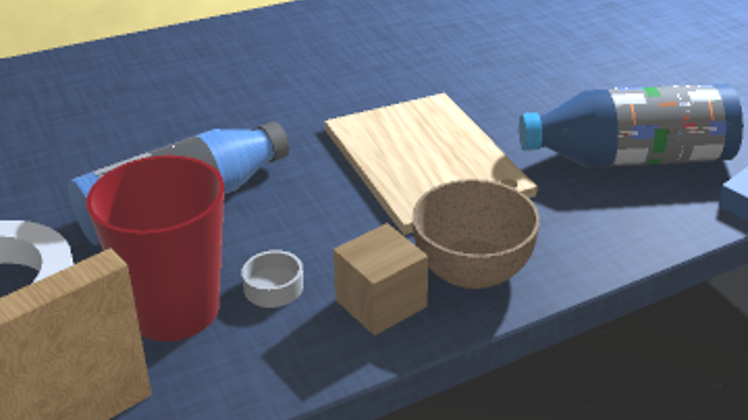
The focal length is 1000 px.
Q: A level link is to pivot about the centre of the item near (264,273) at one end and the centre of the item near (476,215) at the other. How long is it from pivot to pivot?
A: around 14.0 cm
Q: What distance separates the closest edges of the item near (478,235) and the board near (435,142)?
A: around 2.2 cm
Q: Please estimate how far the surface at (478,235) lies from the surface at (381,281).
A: around 11.8 cm
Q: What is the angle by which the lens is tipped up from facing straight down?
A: around 53 degrees
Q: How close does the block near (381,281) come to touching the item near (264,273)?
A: around 2.4 cm
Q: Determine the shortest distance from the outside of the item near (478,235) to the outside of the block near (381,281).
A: around 0.6 cm
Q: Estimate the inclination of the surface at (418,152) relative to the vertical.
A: around 90 degrees
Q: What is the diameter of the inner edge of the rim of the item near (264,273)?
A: around 3.6 cm
